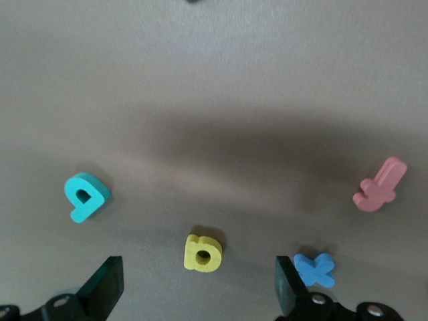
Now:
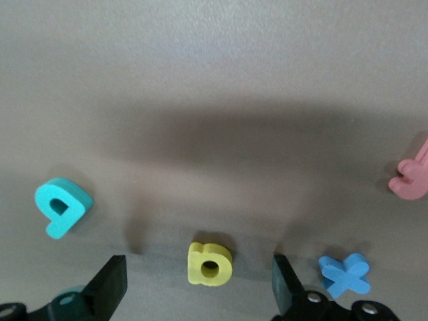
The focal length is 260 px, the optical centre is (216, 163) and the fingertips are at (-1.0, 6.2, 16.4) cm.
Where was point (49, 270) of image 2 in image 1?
[67, 250]
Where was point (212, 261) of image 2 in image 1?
[205, 251]
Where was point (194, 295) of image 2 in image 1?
[188, 279]
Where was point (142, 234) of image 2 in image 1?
[148, 224]
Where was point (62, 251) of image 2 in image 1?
[81, 233]
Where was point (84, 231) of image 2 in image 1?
[101, 218]
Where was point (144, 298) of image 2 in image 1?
[145, 280]
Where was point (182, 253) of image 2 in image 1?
[181, 242]
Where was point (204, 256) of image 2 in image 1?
[198, 246]
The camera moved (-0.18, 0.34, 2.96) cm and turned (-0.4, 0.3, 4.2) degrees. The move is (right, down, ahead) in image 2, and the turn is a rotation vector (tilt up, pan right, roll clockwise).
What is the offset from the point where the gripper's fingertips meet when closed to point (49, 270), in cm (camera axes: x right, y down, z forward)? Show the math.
Match in image 1: (67, 250)
Lens distortion: small
Without the rotation = (67, 250) rotated by (0.4, -0.3, -4.2) degrees = (72, 259)
Shift in x = 72 - 49 = 23 px
Pixels from centre = 72 - 216 = -144 px
Depth = (focal length * move right - pixels from centre * move ahead) / shift = (260 * (-0.18) - (-144) * 2.96) / 23 = (-46.8 - (-426.24)) / 23 = 379.44 / 23 = 16.5 cm
Right of the camera = (x - centre x) * depth / focal length = (49 - 216) * 16.5 / 260 = -10.6 cm
Down from the camera = (y - centre y) * depth / focal length = (270 - 163) * 16.5 / 260 = 6.8 cm
Offset = (right, down, depth) - fingertips = (-10.6, 6.8, 16.5) - (-1.0, 6.2, 16.4) = (-9.6, 0.6, 0.1) cm
Is that point where the fingertips would close? no
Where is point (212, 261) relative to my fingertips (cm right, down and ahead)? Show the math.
Match in image 1: (205, 251)
Lens distortion: small
Without the rotation = (205, 251) rotated by (0.4, -0.3, -4.2) degrees = (210, 250)
Shift in y = 250 - 261 = -11 px
Pixels from centre = 250 - 163 = 87 px
Depth = (focal length * move down - pixels from centre * move ahead) / shift = (260 * 0.34 - 87 * 2.96) / (-11) = (88.4 - 257.52) / (-11) = -169.12 / (-11) = 15.4 cm
Right of the camera = (x - centre x) * depth / focal length = (212 - 216) * 15.4 / 260 = -0.2 cm
Down from the camera = (y - centre y) * depth / focal length = (261 - 163) * 15.4 / 260 = 5.8 cm
Offset = (right, down, depth) - fingertips = (-0.2, 5.8, 15.4) - (-1.0, 6.2, 16.4) = (0.8, -0.4, -1.0) cm
Is that point where the fingertips would close? yes
